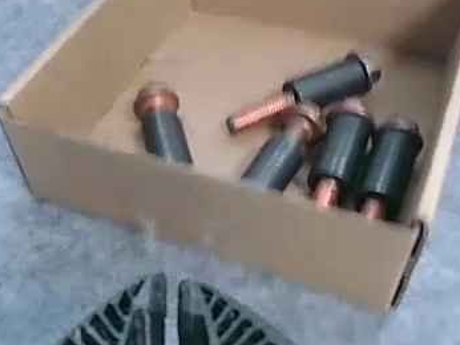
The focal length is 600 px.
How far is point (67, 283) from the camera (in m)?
0.220
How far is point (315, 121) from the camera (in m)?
0.246
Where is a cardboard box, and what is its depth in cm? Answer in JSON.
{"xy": [226, 11], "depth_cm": 32.5}
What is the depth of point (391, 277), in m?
0.190
